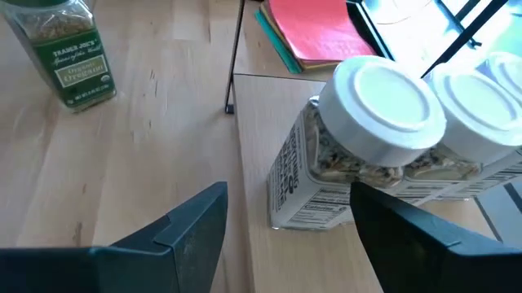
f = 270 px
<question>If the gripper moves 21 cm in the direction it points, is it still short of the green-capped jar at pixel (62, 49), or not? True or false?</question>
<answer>false</answer>
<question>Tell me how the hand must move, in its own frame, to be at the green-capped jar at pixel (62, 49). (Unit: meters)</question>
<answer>0.150 to the left; 0.056 up; 0.096 forward</answer>
